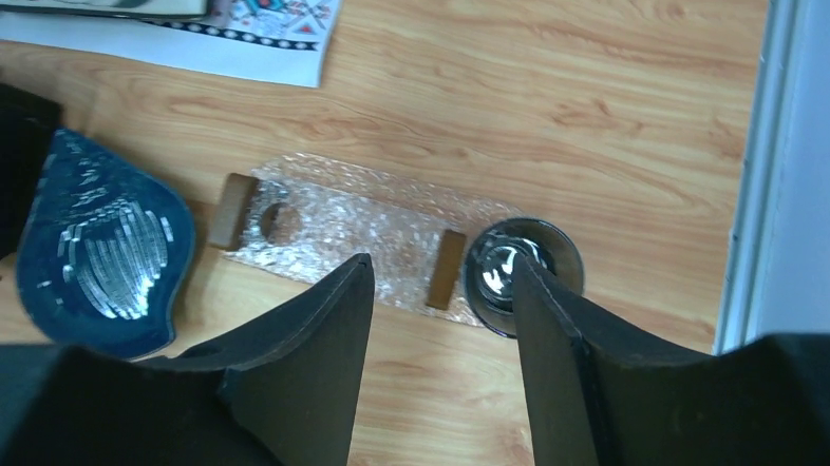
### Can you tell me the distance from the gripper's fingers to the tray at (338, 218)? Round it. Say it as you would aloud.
twenty-eight centimetres

